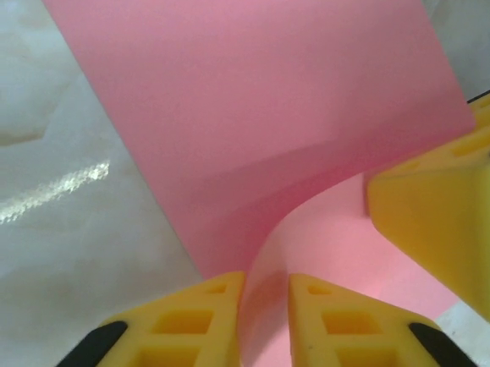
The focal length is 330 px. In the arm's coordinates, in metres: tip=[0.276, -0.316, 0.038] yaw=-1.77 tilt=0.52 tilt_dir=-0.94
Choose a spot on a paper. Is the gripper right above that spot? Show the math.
Paper: pixel (254, 89)
Going straight down, the gripper lands at: (251, 269)
Offset right in the picture: about 0.003 m
Offset up in the picture: about 0.059 m
Picture right, in the arm's axes = (cos(yaw), sin(yaw)) = (cos(-1.77), sin(-1.77)) = (-0.198, -0.980)
Picture up, in the arm's axes = (-sin(yaw), cos(yaw)) = (0.980, -0.198)
Move = offset right * picture right + offset up * picture up = 0.003 * (-0.198, -0.980) + 0.059 * (0.980, -0.198) = (0.057, -0.015) m
Target = tip + move = (0.276, -0.316) + (0.057, -0.015) = (0.333, -0.331) m
Distance to move = sqrt(0.057^2 + (-0.015)^2) = 0.059 m
Lined up (within 0.02 m)? 0.059 >= 0.02, so no
